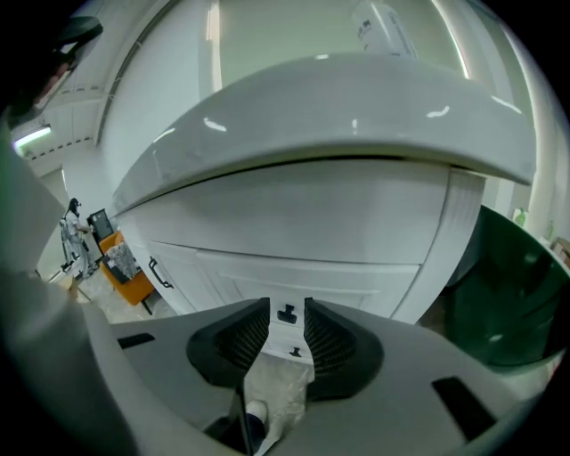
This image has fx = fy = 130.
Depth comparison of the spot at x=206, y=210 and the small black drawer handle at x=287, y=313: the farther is the small black drawer handle at x=287, y=313.
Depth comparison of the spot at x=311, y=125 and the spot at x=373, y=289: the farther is the spot at x=373, y=289.
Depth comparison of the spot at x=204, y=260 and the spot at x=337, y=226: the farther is the spot at x=204, y=260.
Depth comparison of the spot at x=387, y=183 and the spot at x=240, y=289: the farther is the spot at x=240, y=289.
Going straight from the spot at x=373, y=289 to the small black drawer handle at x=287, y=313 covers 12.8cm.
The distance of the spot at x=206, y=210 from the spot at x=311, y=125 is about 13.5cm.
